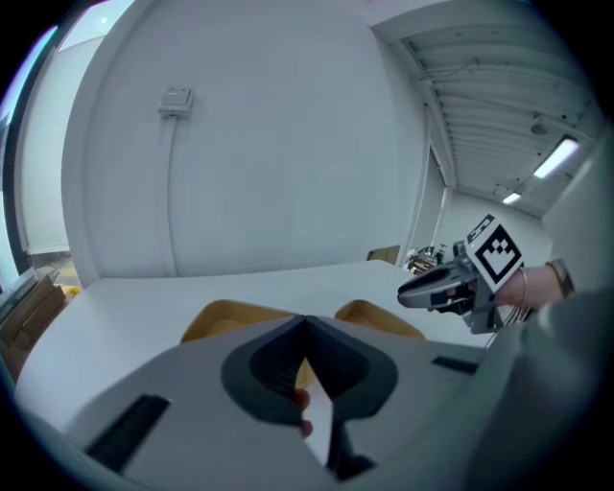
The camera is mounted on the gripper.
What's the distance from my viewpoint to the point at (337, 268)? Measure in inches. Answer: 22.8
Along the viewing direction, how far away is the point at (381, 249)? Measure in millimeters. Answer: 1089
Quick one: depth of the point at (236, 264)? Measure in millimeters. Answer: 475
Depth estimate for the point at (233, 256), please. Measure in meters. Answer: 0.463
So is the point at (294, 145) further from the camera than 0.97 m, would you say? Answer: Nope
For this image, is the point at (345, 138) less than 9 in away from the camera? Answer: Nope
